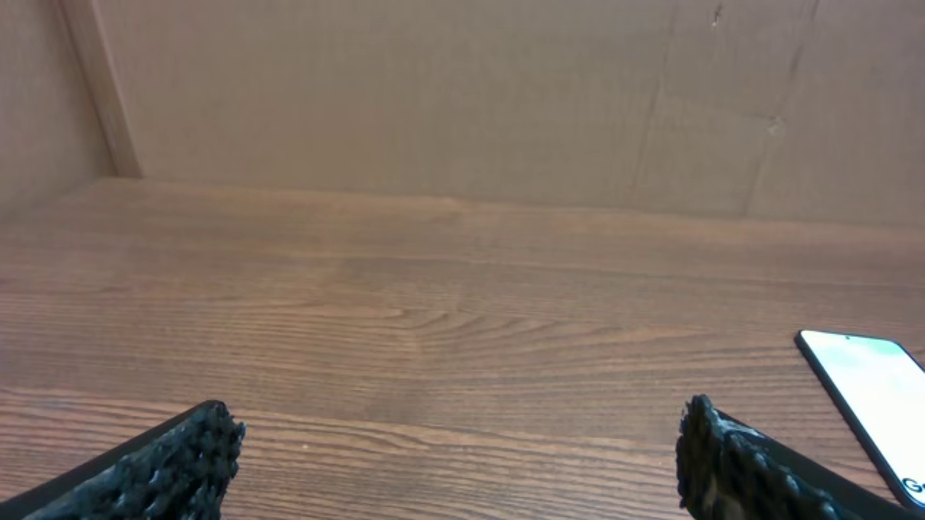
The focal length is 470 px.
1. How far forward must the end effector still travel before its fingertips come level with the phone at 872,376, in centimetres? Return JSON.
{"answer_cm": 19.8}
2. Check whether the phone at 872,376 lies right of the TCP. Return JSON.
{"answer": true}
